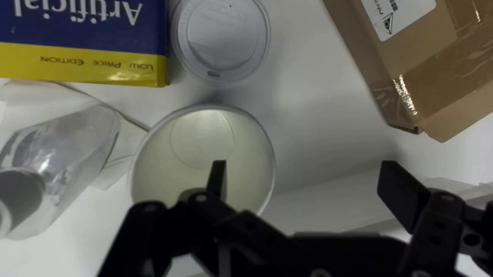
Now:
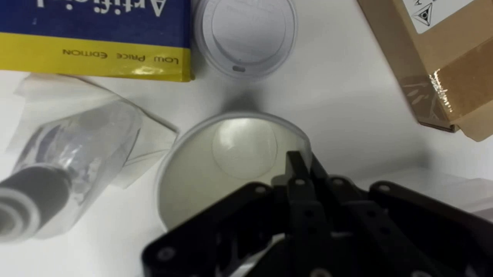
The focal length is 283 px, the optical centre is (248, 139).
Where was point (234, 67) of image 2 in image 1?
[209, 73]
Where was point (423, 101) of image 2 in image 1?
[390, 104]
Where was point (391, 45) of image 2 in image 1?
[359, 51]
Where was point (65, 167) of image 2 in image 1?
[39, 171]
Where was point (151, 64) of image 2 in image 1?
[126, 70]
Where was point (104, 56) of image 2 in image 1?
[81, 63]
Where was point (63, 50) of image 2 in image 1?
[41, 58]
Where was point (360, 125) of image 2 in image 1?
[332, 127]
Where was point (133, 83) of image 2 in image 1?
[112, 88]
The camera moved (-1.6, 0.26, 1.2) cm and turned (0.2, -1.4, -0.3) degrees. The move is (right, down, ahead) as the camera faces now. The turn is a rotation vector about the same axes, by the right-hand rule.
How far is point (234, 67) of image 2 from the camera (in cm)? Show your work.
In image 1: (209, 73)
Lens distortion: small
Corrected for the turn = (209, 73) rotated by (-0.2, 1.4, 0.3) degrees = (216, 74)
Disparity in x = 216 - 234 = -18 px
Pixels from centre = 216 - 248 = -32 px
Depth = (focal length * move right - pixels from centre * move ahead) / disparity = (283 * (-1.6) - (-32) * 1.2) / (-18) = (-452.8 - (-38.4)) / (-18) = -414.4 / (-18) = 23.0 cm
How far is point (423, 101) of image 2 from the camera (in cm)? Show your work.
In image 1: (390, 104)
Lens distortion: small
Corrected for the turn = (390, 104) rotated by (-0.2, 1.4, 0.3) degrees = (399, 105)
Disparity in x = 399 - 423 = -24 px
Pixels from centre = 399 - 248 = 151 px
Depth = (focal length * move right - pixels from centre * move ahead) / disparity = (283 * (-1.6) - 151 * 1.2) / (-24) = (-452.8 - 181.2) / (-24) = -634 / (-24) = 26.4 cm
